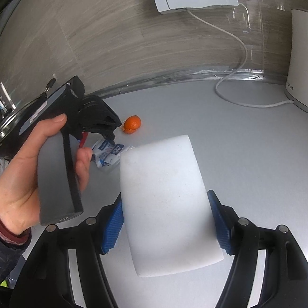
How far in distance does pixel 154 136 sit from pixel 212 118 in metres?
0.12

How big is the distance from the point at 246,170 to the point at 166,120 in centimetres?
18.2

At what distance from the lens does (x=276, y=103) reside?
0.22m

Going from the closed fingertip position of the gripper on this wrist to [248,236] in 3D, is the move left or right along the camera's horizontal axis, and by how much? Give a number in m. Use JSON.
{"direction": "right", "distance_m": 0.035}

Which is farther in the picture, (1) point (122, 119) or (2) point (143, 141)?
(1) point (122, 119)

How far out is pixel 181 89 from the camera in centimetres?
36.1

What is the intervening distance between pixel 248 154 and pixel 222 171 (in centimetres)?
5.2

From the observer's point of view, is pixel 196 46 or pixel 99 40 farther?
pixel 99 40

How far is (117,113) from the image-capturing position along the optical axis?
1.253 ft

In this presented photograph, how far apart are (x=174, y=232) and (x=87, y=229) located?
0.183 ft

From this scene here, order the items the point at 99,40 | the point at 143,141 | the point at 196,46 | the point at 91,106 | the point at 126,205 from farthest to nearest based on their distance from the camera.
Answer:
the point at 99,40
the point at 196,46
the point at 143,141
the point at 91,106
the point at 126,205

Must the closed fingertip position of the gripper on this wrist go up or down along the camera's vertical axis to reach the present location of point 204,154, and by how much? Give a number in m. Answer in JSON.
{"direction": "up", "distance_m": 0.037}

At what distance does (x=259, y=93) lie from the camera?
0.872 ft

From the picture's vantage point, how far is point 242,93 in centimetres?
28.3

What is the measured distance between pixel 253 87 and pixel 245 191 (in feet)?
0.98

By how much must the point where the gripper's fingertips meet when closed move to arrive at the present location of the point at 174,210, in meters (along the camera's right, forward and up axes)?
(0.002, -0.033, -0.001)

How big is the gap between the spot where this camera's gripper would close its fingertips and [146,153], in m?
0.04

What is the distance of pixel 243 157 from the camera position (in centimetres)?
18.5

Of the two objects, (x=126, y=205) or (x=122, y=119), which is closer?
(x=126, y=205)

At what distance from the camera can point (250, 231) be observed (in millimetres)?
56

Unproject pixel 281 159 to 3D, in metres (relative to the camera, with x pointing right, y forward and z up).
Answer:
(0.192, 0.158, -0.007)

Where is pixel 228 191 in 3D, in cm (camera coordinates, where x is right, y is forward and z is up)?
(9.4, 16.5, -4.7)

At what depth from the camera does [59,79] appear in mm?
464

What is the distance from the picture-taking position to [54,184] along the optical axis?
8.9 centimetres

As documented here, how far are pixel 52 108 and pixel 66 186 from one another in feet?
0.28

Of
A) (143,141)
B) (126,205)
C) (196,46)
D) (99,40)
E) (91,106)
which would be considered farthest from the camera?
(99,40)

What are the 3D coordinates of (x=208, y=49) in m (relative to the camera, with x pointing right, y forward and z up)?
(0.141, 0.300, 0.283)
